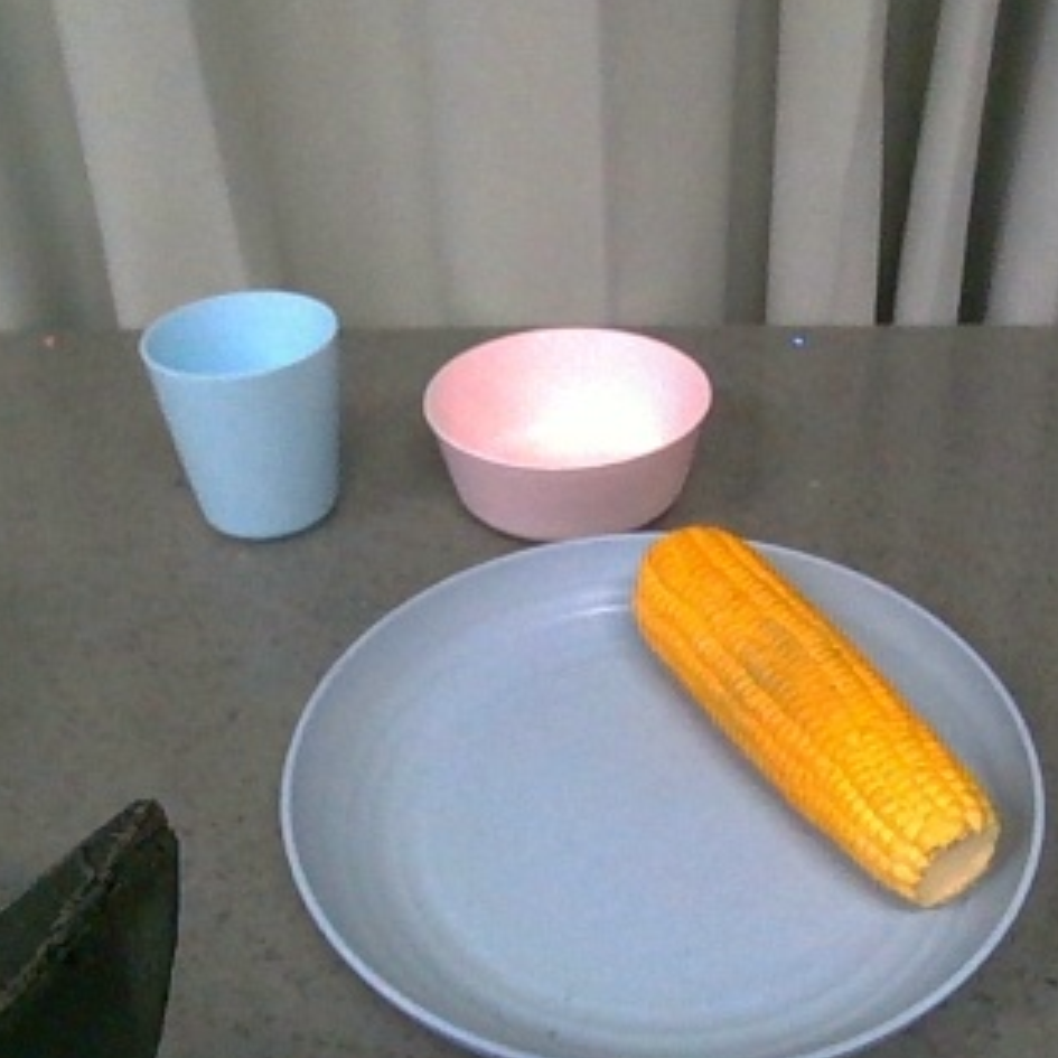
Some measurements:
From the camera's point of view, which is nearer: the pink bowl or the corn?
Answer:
corn
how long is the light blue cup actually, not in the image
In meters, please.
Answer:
0.104
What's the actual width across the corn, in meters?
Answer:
0.047
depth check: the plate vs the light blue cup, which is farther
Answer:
light blue cup
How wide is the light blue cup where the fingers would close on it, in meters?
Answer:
0.066
